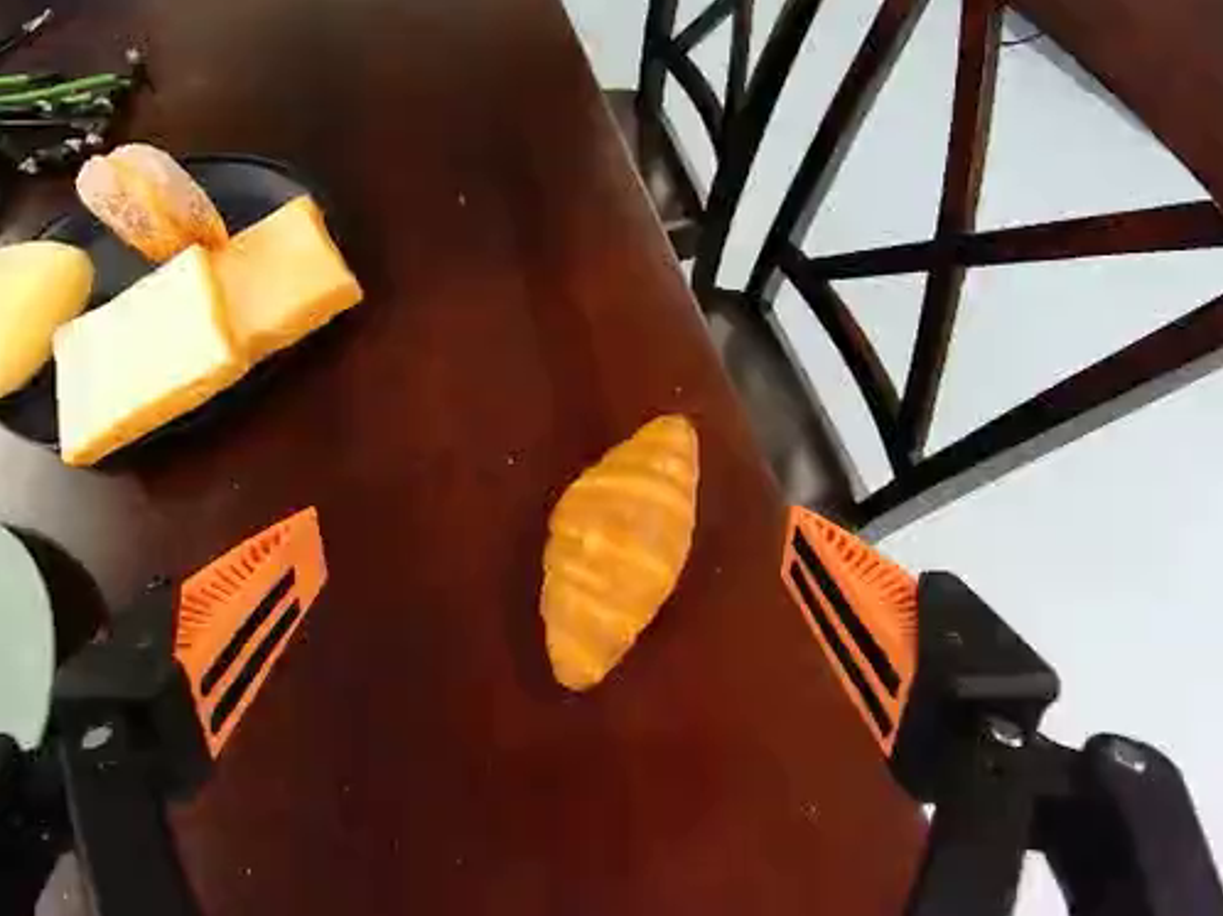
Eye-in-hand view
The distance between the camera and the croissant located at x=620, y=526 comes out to 27.0 cm.
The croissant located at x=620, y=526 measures 6.5 cm across.
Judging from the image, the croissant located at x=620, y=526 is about 12.2 cm long.
